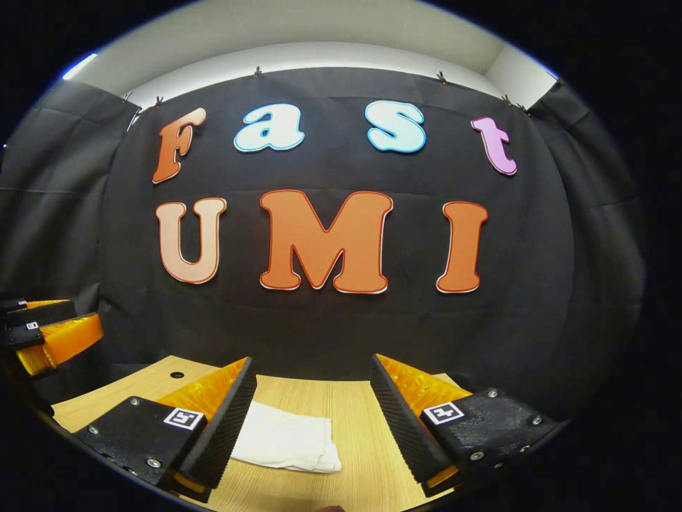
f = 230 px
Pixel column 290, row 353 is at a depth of 61.0 centimetres.
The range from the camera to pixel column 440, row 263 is 57.1 centimetres.
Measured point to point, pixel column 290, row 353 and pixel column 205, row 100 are 100.1 centimetres apart.
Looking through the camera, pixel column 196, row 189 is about 54.6 centimetres away.
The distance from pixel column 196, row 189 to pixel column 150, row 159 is 31.2 centimetres.
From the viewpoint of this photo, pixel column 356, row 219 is 55.6 centimetres away.
